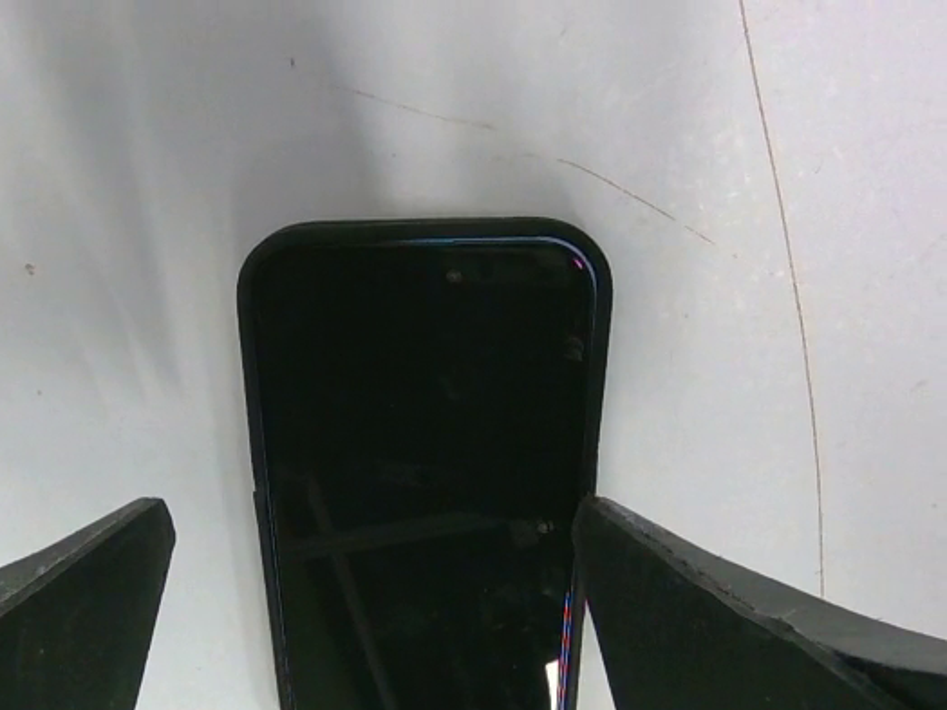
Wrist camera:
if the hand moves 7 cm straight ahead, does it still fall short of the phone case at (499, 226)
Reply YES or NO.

NO

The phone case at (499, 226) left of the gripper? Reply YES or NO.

NO

